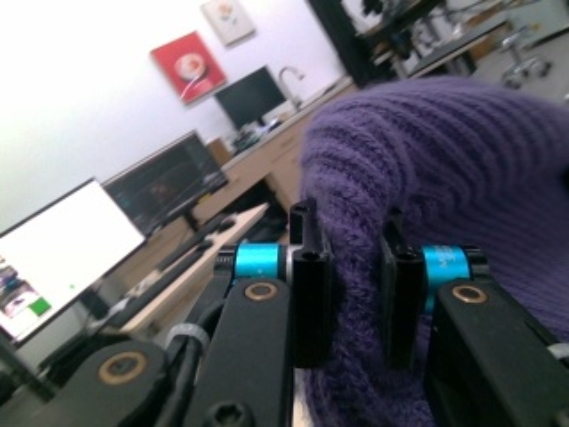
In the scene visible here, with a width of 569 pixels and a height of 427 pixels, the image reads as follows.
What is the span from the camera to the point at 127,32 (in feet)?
10.323

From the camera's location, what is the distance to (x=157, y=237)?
256.3 cm

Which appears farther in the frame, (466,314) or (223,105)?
(223,105)

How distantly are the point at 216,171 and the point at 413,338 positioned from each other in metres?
2.022

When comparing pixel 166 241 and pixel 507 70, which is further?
pixel 507 70

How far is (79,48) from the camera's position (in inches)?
116.37

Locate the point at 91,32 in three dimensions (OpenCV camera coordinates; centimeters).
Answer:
(-147.5, -138.5, 301.9)

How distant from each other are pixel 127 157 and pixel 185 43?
1154 millimetres

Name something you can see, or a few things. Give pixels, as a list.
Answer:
- knit (477, 178)

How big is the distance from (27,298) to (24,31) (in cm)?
226.0

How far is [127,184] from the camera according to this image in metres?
1.846

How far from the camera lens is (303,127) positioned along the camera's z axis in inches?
128.59

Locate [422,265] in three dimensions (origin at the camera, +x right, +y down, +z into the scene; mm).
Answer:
(30, 11, 82)

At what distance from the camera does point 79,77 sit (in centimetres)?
293.5

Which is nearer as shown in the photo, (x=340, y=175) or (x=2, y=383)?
(x=340, y=175)

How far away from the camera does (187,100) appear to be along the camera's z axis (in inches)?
131.57

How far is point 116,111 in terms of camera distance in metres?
3.036

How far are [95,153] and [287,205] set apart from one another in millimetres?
1482
